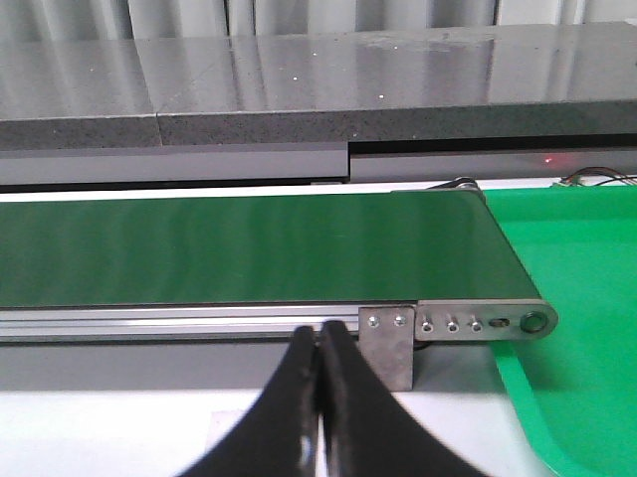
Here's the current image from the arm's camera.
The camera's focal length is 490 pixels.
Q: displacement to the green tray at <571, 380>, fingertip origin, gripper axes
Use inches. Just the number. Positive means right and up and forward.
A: (+6.3, -5.3, +6.6)
